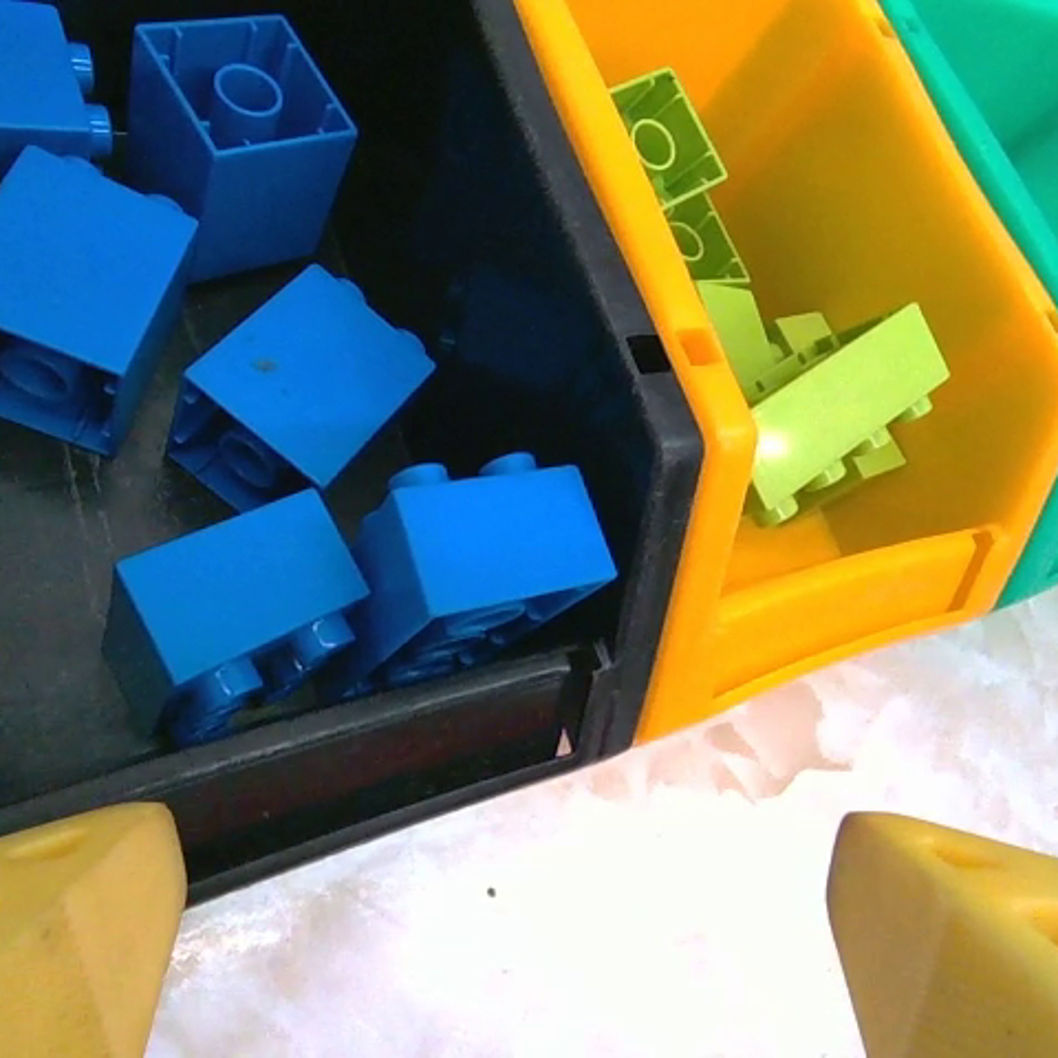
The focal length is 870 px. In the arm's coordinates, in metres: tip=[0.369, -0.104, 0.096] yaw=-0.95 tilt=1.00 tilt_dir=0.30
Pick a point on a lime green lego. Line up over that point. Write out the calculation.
Lime green lego: at (682, 164)
Spot straight below the gripper: (307, 901)
Offset right in the picture ≈ 0.066 m
Offset up in the picture ≈ 0.175 m
Picture right, in the arm's axes = (cos(yaw), sin(yaw)) = (cos(-0.95), sin(-0.95)) = (0.582, -0.813)
Picture up, in the arm's axes = (-sin(yaw), cos(yaw)) = (0.813, 0.582)
Move = offset right × picture right + offset up × picture up = 0.066 × (0.582, -0.813) + 0.175 × (0.813, 0.582) = (0.181, 0.048) m
Goal = tip + move = (0.369, -0.104) + (0.181, 0.048) = (0.550, -0.056) m
Distance to move = √(0.181² + 0.048²) = 0.187 m
Lined up before moving (within 0.02 m)? 0.187 ≥ 0.02, so no
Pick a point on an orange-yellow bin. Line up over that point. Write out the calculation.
Orange-yellow bin: at (858, 219)
Spot straight below the gripper: (307, 901)
Offset right in the picture ≈ 0.112 m
Offset up in the picture ≈ 0.166 m
Picture right, in the arm's axes = (cos(yaw), sin(yaw)) = (cos(-0.95), sin(-0.95)) = (0.582, -0.813)
Picture up, in the arm's axes = (-sin(yaw), cos(yaw)) = (0.813, 0.582)
Move = offset right × picture right + offset up × picture up = 0.112 × (0.582, -0.813) + 0.166 × (0.813, 0.582) = (0.200, 0.006) m
Goal = tip + move = (0.369, -0.104) + (0.200, 0.006) = (0.569, -0.098) m
Distance to move = √(0.200² + 0.006²) = 0.200 m
Lined up before moving (within 0.02 m)? 0.200 ≥ 0.02, so no
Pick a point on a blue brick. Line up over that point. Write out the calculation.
Blue brick: at (316, 373)
Spot straight below the gripper: (307, 901)
Offset right in the picture ≈ -0.017 m
Offset up in the picture ≈ 0.087 m
Picture right, in the arm's axes = (cos(yaw), sin(yaw)) = (cos(-0.95), sin(-0.95)) = (0.582, -0.813)
Picture up, in the arm's axes = (-sin(yaw), cos(yaw)) = (0.813, 0.582)
Move = offset right × picture right + offset up × picture up = -0.017 × (0.582, -0.813) + 0.087 × (0.813, 0.582) = (0.061, 0.064) m
Goal = tip + move = (0.369, -0.104) + (0.061, 0.064) = (0.430, -0.040) m
Distance to move = √(0.061² + 0.064²) = 0.088 m
Lined up before moving (within 0.02 m)? 0.088 ≥ 0.02, so no
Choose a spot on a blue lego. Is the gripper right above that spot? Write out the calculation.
Blue lego: at (56, 298)
Spot straight below the gripper: (307, 901)
Offset right in the picture ≈ -0.063 m
Offset up in the picture ≈ 0.088 m
Picture right, in the arm's axes = (cos(yaw), sin(yaw)) = (cos(-0.95), sin(-0.95)) = (0.582, -0.813)
Picture up, in the arm's axes = (-sin(yaw), cos(yaw)) = (0.813, 0.582)
Move = offset right × picture right + offset up × picture up = -0.063 × (0.582, -0.813) + 0.088 × (0.813, 0.582) = (0.035, 0.102) m
Goal = tip + move = (0.369, -0.104) + (0.035, 0.102) = (0.404, -0.002) m
Distance to move = √(0.035² + 0.102²) = 0.108 m
Lined up (within 0.02 m)? 0.108 ≥ 0.02, so no
